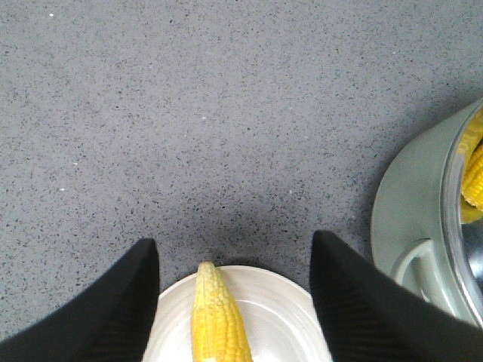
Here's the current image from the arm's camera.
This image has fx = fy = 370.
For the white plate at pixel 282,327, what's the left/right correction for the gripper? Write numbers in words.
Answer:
Five centimetres to the right.
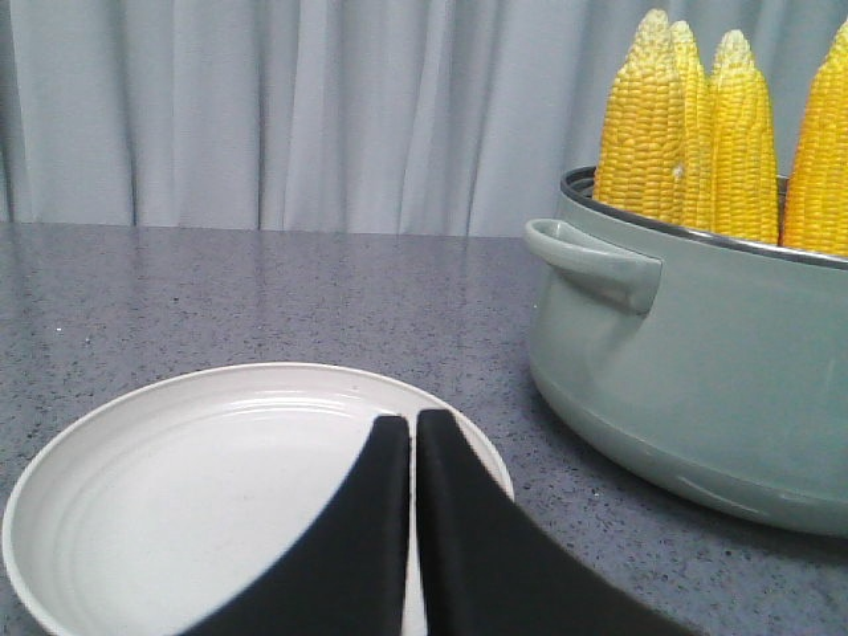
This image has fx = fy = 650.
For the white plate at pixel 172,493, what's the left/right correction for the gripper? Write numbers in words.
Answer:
Ten centimetres to the left.
